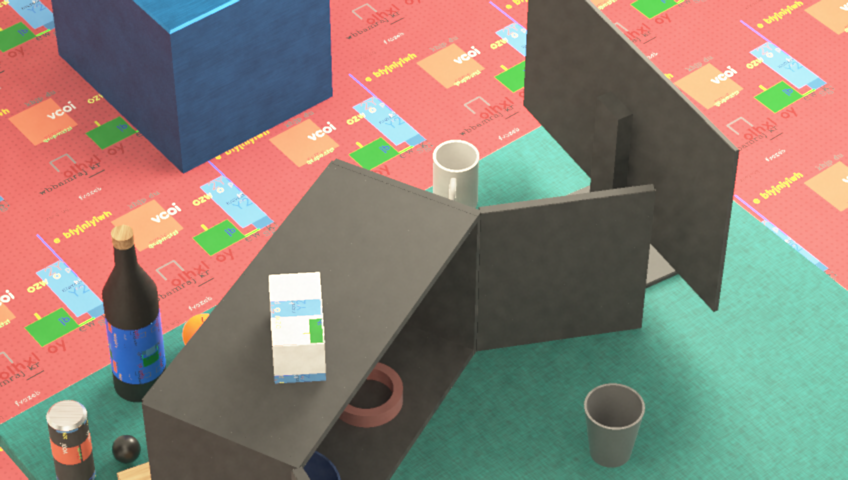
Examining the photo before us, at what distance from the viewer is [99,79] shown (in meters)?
4.79

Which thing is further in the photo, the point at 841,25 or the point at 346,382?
the point at 841,25

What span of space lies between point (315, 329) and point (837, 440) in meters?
0.80

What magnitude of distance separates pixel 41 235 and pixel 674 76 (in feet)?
4.37

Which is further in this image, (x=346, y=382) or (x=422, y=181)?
(x=422, y=181)

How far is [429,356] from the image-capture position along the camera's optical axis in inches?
133.25

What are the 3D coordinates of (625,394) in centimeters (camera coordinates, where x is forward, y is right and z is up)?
(324.1, 27.5, -21.1)

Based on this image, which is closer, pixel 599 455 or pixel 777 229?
pixel 599 455

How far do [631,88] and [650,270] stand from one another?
0.32 m

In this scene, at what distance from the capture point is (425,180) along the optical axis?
4.66 meters

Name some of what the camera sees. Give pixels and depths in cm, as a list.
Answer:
- monitor (633,136): 337.7 cm
- box (297,328): 296.1 cm

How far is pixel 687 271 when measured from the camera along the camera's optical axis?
338.4cm

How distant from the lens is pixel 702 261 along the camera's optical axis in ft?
10.93

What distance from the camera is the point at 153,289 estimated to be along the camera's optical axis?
322.2 cm

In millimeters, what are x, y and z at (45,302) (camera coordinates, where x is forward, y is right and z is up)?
(4427, -706, -117)

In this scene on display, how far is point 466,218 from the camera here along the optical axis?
10.497ft

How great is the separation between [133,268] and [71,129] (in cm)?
163.2

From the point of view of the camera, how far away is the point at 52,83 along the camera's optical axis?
485.9 centimetres
